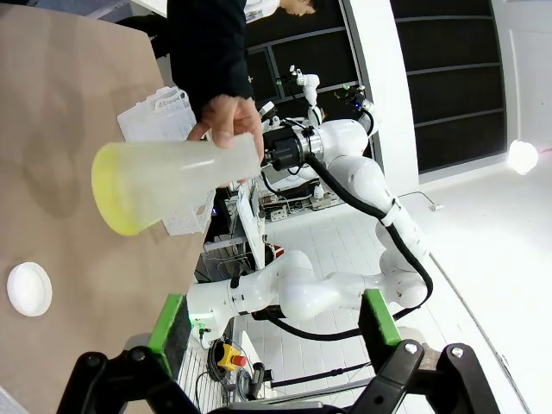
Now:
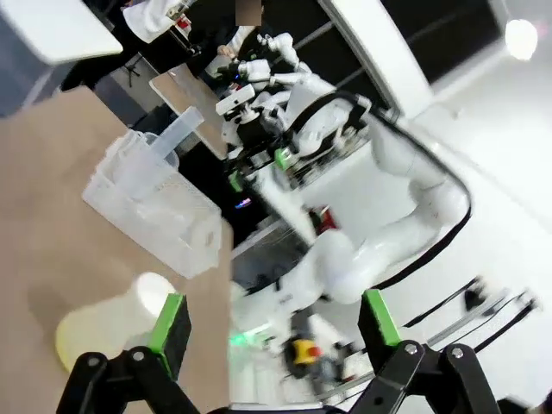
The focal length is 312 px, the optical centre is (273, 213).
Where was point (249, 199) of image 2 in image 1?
[217, 210]
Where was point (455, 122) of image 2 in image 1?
[432, 213]
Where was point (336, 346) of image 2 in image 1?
[257, 366]
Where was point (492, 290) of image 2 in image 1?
hidden
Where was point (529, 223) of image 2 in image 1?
[467, 325]
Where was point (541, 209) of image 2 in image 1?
[483, 316]
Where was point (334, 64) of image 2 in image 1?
hidden
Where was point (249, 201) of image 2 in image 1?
[217, 212]
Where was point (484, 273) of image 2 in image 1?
hidden
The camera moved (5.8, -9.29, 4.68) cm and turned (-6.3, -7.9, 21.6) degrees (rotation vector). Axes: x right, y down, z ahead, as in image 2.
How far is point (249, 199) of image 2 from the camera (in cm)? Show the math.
Match in image 1: (217, 210)
Lens distortion: small
With the camera's turn undone = (217, 210) rotated by (6.3, 7.9, -21.6) degrees = (256, 189)
Disparity in y = 189 - 199 = -10 px
Pixels from centre = 189 - 213 = -24 px
Depth = (focal length * move down - pixels from centre * move ahead) / disparity = (312 * (-9.29) - (-24) * 4.68) / (-10) = (-2898.48 - (-112.32)) / (-10) = -2786.16 / (-10) = 278.6 cm
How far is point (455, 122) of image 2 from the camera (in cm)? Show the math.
Match in image 1: (432, 213)
Lens distortion: too large to triangulate
Estimated depth: about 363.0 cm
